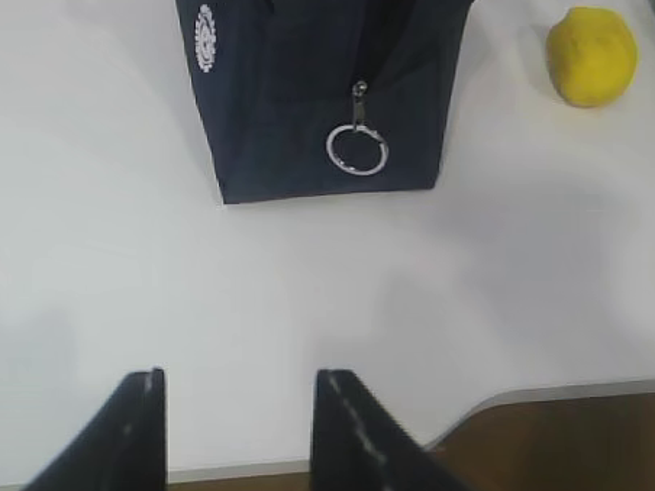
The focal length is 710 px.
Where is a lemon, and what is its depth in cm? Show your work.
Position in the image: (593, 54)
Endpoints: (592, 7), (592, 106)
Size in pixels = 106 - 7 = 99 px
True size: about 6.2 cm
Distance = focal length * true size / size in pixels = 710 * 6.2 / 99 = 44.5 cm
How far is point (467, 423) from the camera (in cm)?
34.8
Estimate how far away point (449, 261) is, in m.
0.386
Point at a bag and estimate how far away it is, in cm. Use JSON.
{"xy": [322, 18], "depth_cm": 30.9}
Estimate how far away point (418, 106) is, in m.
0.359
